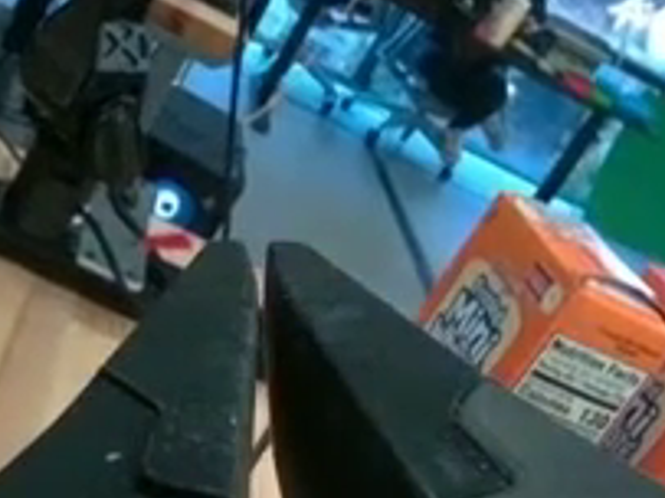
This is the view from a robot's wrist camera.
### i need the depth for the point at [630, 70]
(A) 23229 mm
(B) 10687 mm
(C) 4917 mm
(C) 4917 mm

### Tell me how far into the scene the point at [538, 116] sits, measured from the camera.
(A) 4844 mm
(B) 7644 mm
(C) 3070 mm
(A) 4844 mm

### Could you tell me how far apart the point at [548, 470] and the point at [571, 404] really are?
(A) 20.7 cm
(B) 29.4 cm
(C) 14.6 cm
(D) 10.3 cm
(B) 29.4 cm

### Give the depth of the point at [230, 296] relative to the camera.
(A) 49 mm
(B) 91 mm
(B) 91 mm

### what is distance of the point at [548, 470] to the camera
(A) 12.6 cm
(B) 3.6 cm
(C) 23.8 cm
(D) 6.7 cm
(D) 6.7 cm

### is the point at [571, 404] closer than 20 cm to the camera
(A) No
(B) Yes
(A) No

